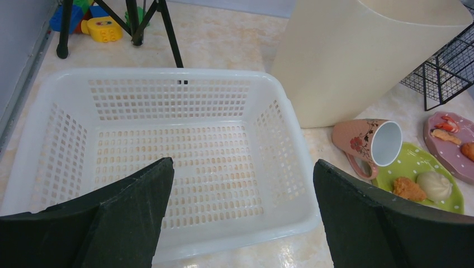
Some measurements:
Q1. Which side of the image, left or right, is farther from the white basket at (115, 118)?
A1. right

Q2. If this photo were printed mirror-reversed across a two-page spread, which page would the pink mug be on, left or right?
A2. left

